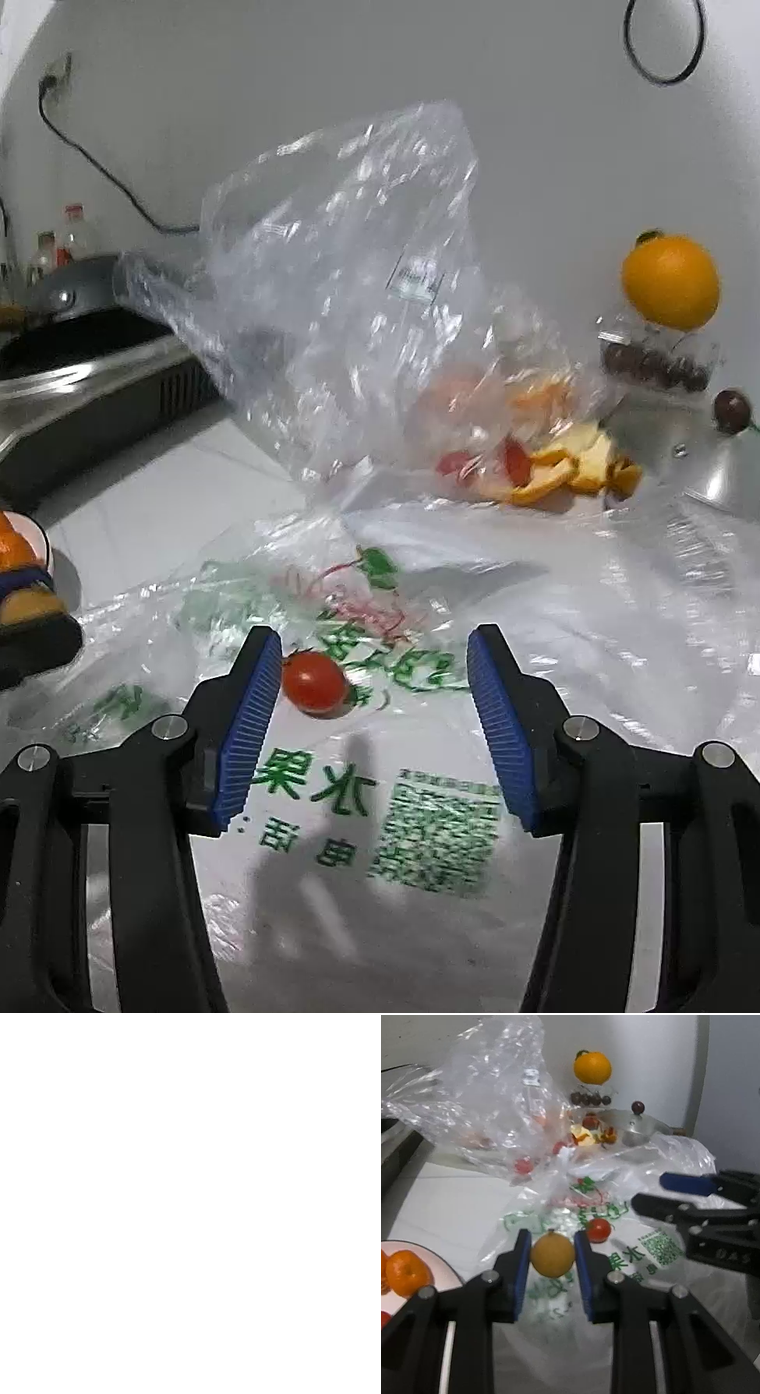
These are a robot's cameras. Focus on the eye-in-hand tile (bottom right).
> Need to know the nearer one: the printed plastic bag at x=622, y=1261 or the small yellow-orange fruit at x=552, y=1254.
small yellow-orange fruit
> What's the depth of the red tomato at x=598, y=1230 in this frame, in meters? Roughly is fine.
0.21
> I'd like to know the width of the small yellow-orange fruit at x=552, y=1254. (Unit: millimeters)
26
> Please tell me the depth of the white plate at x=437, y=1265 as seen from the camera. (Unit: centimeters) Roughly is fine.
15
